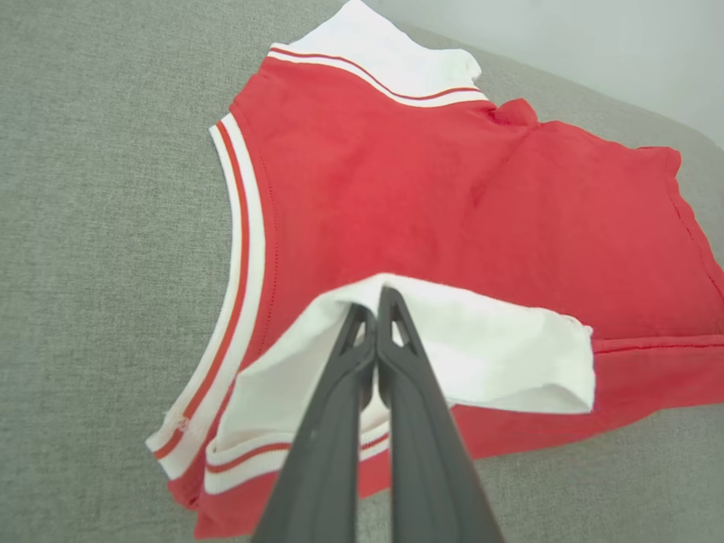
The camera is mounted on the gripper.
Prompt: Do you think the surface at (104, 211) or the surface at (612, 447) is closer to the camera?
Response: The surface at (104, 211)

Prompt: distance from camera to the surface at (351, 96)?
Response: 21.2 cm

Prompt: am i right that the surface at (102, 53) is further from camera than the surface at (357, 326)
True or false?
Response: True

